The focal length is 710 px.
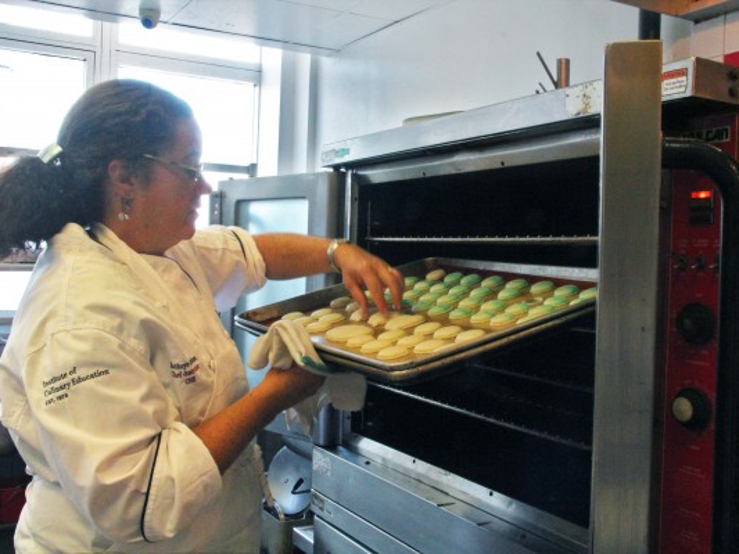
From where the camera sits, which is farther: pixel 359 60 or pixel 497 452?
pixel 359 60

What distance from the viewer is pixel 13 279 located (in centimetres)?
420

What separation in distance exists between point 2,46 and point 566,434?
12.8 ft

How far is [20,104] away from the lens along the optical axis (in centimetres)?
417

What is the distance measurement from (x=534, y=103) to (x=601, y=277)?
526 mm

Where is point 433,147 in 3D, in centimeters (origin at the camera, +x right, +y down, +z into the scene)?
(14, -28, 154)

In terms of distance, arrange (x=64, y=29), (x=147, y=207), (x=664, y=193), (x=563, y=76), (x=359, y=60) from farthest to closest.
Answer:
(x=64, y=29)
(x=359, y=60)
(x=563, y=76)
(x=147, y=207)
(x=664, y=193)

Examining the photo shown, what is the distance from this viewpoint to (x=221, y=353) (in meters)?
1.43

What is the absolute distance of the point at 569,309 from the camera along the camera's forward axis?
1170 mm

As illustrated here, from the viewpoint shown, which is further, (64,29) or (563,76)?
(64,29)

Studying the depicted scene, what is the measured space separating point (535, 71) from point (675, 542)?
163 cm

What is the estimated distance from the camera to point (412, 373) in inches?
42.8

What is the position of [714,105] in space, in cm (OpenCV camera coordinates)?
(51, -25, 104)

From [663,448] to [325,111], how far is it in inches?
117

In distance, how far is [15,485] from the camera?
3743 mm

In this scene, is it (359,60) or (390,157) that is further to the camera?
(359,60)

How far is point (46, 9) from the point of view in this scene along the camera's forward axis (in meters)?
3.05

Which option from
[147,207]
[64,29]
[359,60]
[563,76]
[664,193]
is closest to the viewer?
[664,193]

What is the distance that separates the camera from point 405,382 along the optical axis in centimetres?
110

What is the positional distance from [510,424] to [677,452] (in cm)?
40

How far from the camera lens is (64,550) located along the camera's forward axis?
130 centimetres

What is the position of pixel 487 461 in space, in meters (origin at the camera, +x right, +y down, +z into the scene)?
(0.28, 0.44, 1.67)

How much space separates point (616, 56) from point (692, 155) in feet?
0.57
